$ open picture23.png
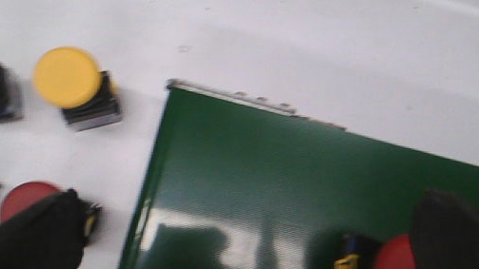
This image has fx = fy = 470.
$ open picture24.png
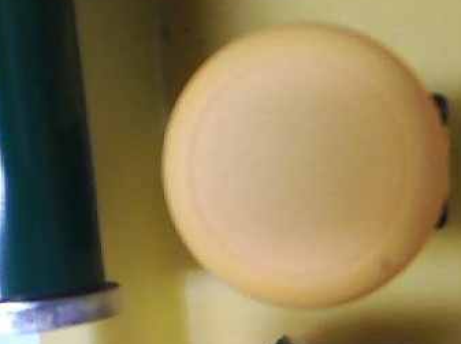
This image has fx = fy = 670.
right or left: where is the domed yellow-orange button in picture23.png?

left

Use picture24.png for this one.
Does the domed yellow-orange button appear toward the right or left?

right

